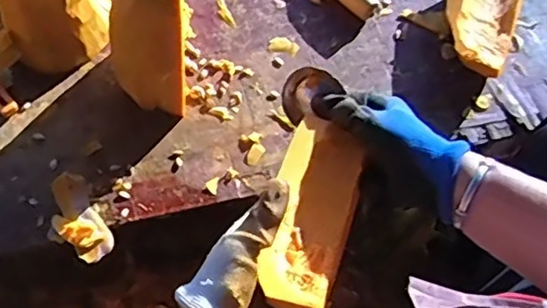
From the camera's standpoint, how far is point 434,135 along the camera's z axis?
0.50 m

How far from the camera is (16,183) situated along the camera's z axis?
592 millimetres

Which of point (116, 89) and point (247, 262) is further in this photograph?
point (116, 89)

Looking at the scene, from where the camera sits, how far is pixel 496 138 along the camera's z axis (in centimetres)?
67.8

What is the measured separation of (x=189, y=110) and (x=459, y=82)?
0.32 m

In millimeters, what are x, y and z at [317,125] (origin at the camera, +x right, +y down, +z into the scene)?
(39, -25, 529)

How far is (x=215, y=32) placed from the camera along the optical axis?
2.356 ft

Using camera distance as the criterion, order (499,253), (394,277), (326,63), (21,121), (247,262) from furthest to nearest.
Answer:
(394,277), (326,63), (21,121), (499,253), (247,262)

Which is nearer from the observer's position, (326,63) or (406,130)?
(406,130)

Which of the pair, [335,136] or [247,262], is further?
[335,136]

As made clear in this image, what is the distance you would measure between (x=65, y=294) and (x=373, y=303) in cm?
41.6

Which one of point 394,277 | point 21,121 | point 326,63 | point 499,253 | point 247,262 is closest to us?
point 247,262

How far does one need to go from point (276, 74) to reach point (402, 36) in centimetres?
17.1

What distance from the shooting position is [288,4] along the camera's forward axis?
75.1 centimetres

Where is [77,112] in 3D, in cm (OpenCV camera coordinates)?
(-21.8, -4.6, 64.1)

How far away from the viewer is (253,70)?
0.70 metres

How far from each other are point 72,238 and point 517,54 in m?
0.56

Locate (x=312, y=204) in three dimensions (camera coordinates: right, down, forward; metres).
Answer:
(0.032, 0.042, 0.494)

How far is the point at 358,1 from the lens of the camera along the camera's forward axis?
740 mm

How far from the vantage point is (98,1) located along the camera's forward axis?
0.68m

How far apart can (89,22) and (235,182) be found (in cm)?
24.8

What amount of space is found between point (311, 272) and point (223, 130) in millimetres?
238

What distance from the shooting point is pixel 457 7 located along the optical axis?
704 millimetres
